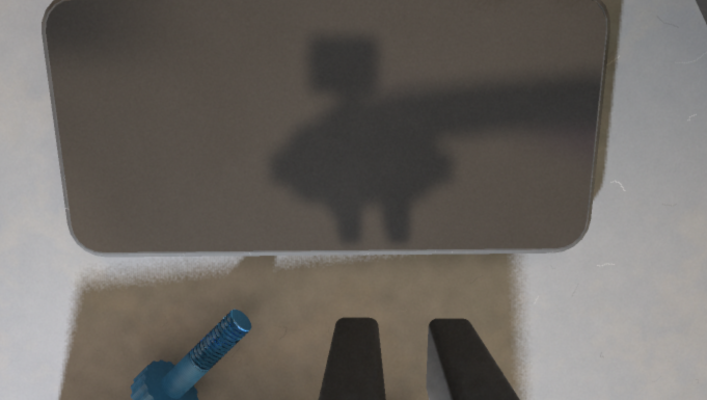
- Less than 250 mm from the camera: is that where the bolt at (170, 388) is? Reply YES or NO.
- YES
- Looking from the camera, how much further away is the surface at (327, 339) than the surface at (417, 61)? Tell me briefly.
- By about 27 mm.
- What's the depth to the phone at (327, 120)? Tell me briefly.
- It's about 135 mm away.
